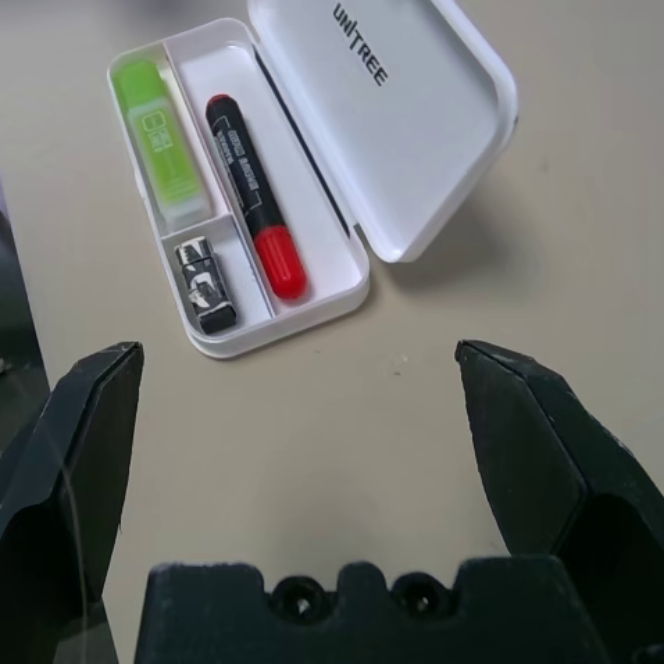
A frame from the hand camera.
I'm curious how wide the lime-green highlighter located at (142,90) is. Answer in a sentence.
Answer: I'd put it at 1.0 inches.
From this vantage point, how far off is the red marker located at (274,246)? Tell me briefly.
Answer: About 9.7 inches.
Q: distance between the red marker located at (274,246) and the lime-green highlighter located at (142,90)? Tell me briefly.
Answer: Close to 5.1 inches.
